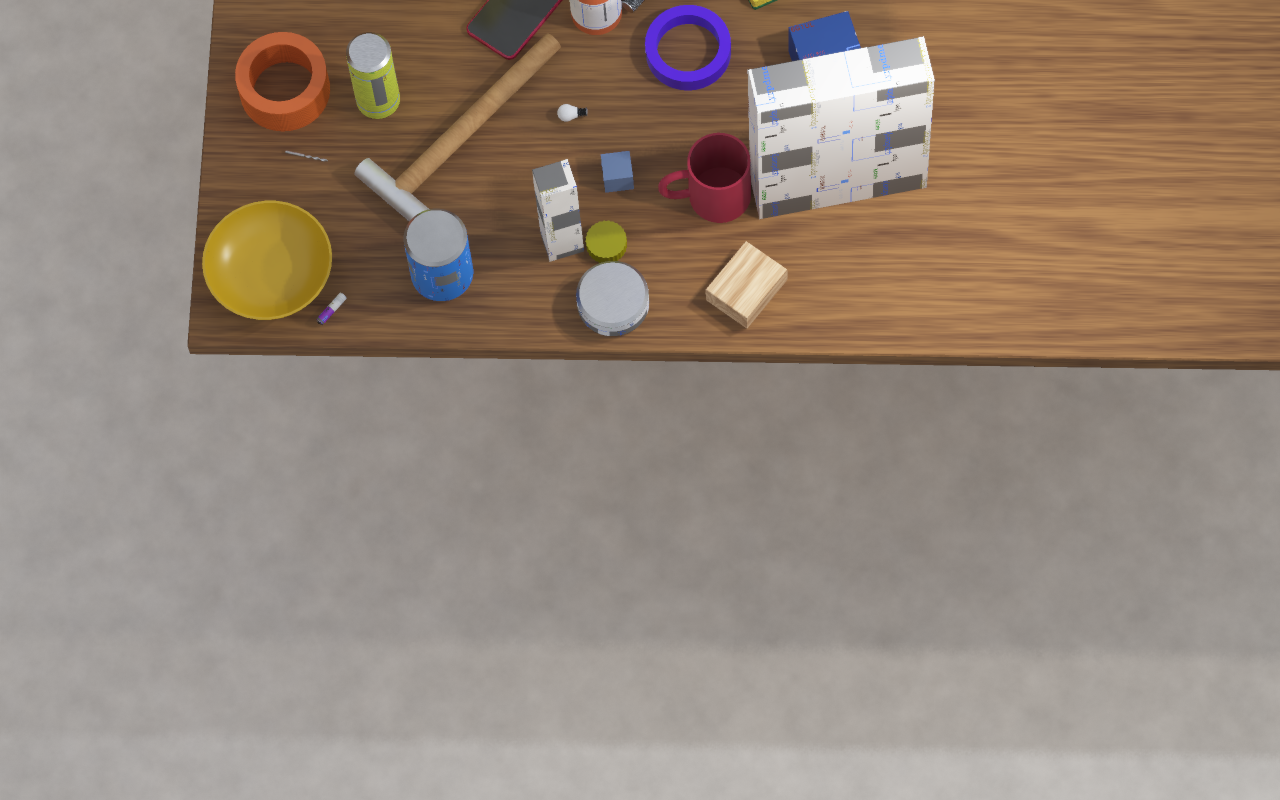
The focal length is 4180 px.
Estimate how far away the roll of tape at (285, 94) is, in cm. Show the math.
Real size ≈ 11.9 cm
Edges: (271, 34), (294, 129)
Apparent size = √((294 − 271)² + (129 − 34)²) = 98 px
Depth = focal length × real size / apparent size = 4180 × 11.9 / 98 = 507.6 cm
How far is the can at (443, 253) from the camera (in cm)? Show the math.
Real size ≈ 7.2 cm
Edges: (407, 260), (469, 249)
Apparent size = √((469 − 407)² + (260 − 249)²) = 63 px
Depth = focal length × real size / apparent size = 4180 × 7.2 / 63 = 477.7 cm
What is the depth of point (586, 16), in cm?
501.4
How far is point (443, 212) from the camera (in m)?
4.855
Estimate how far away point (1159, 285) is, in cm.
490.9
